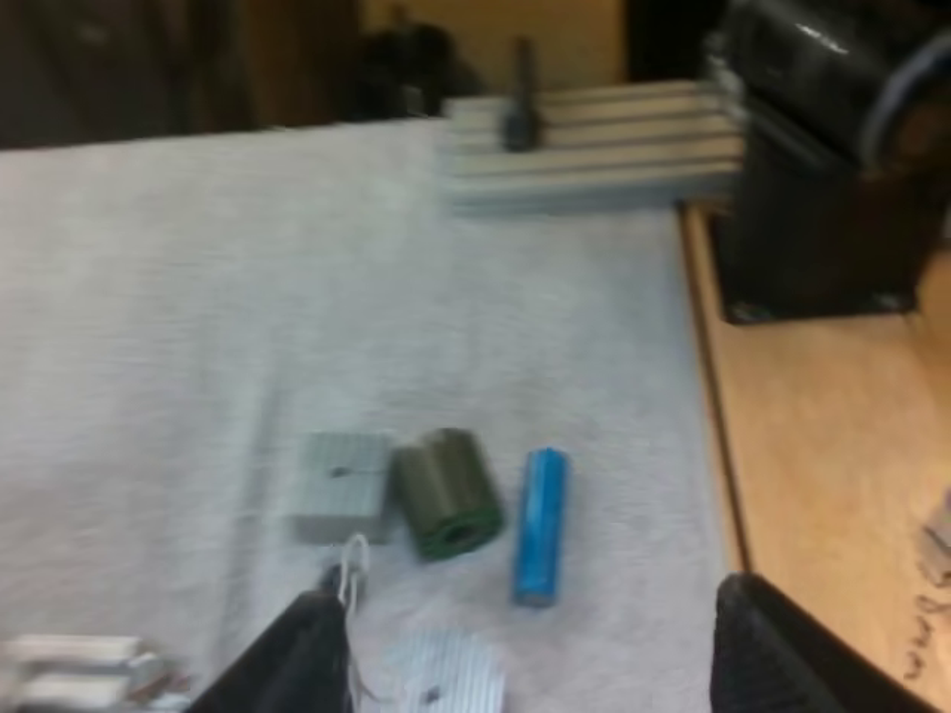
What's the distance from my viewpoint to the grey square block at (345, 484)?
About 364 mm
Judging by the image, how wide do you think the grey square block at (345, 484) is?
About 39 mm
